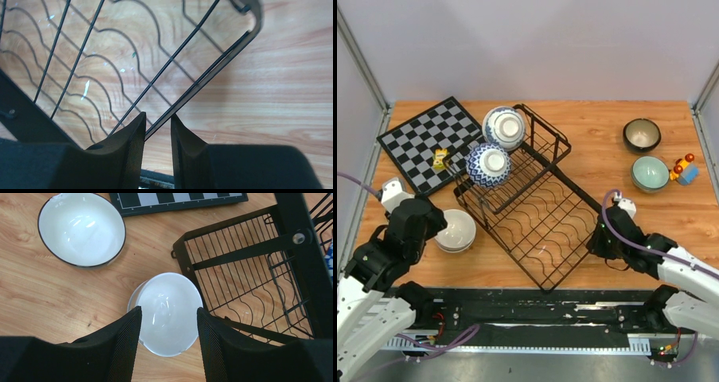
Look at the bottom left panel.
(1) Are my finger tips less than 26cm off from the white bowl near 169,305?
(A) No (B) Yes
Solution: B
